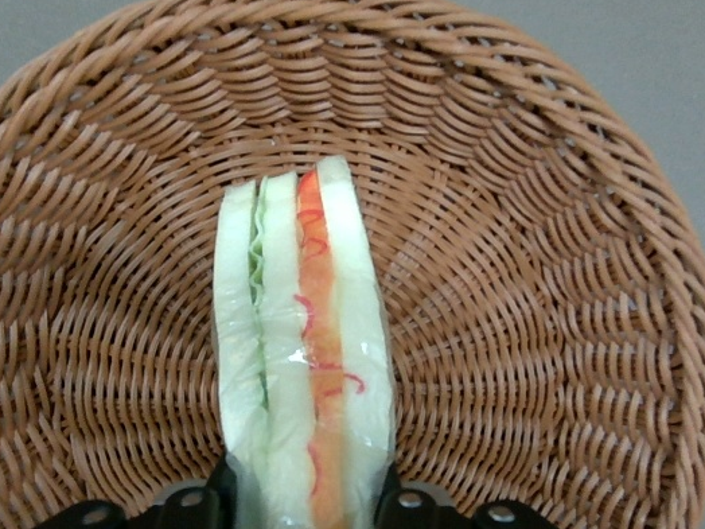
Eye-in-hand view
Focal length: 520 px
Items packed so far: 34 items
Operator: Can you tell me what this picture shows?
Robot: A gripper at the bottom edge is by a sandwich in clear wrap, with a round woven basket behind it on a grey surface.
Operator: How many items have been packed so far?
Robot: 34 items.
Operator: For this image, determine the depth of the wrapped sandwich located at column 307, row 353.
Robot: 5.5 inches
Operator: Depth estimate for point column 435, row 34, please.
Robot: 6.5 inches
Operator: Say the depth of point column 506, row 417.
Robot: 8.7 inches
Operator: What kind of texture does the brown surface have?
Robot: It has a woven, wicker-like texture with ridged strands.
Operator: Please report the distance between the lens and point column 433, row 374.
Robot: 8.6 inches
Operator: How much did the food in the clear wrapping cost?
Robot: Can't tell from the photo.
